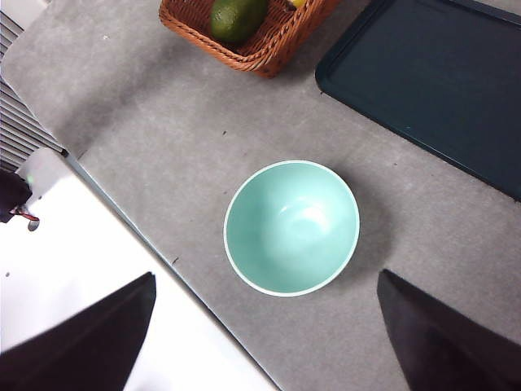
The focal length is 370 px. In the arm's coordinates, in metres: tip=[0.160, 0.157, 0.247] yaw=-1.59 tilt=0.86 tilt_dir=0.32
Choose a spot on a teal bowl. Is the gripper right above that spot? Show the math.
Teal bowl: pixel (291, 227)
Where the gripper would land: (360, 333)
Error right in the image ≈ -0.056 m
Error up in the image ≈ 0.098 m
Image right, in the arm's axes = (cos(yaw), sin(yaw)) = (cos(-1.59), sin(-1.59)) = (-0.019, -1.000)
Image up, in the arm's axes = (-sin(yaw), cos(yaw)) = (1.000, -0.019)
Move = error right × image right + error up × image up = -0.056 × (-0.019, -1.000) + 0.098 × (1.000, -0.019) = (0.099, 0.054) m
Target = tip + move = (0.160, 0.157) + (0.099, 0.054) = (0.259, 0.211) m
Distance to move = √(0.099² + 0.054²) = 0.113 m
Lined up (within 0.02 m)? 0.113 ≥ 0.02, so no
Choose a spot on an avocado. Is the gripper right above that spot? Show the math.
Avocado: pixel (235, 15)
Where the gripper would land: (360, 333)
Error right in the image ≈ -0.098 m
Error up in the image ≈ 0.333 m
Image right, in the arm's axes = (cos(yaw), sin(yaw)) = (cos(-1.59), sin(-1.59)) = (-0.019, -1.000)
Image up, in the arm's axes = (-sin(yaw), cos(yaw)) = (1.000, -0.019)
Move = error right × image right + error up × image up = -0.098 × (-0.019, -1.000) + 0.333 × (1.000, -0.019) = (0.335, 0.092) m
Target = tip + move = (0.160, 0.157) + (0.335, 0.092) = (0.495, 0.249) m
Distance to move = √(0.335² + 0.092²) = 0.347 m
Lined up (within 0.02 m)? 0.347 ≥ 0.02, so no
